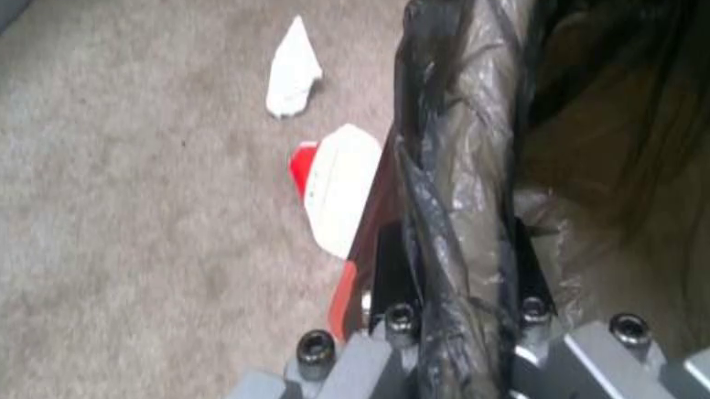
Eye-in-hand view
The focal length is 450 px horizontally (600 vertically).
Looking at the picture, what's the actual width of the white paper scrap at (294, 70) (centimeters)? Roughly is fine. 6 centimeters
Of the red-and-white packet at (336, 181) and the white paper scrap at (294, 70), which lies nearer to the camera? the red-and-white packet
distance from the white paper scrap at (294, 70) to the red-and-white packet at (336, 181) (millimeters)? 186 millimeters
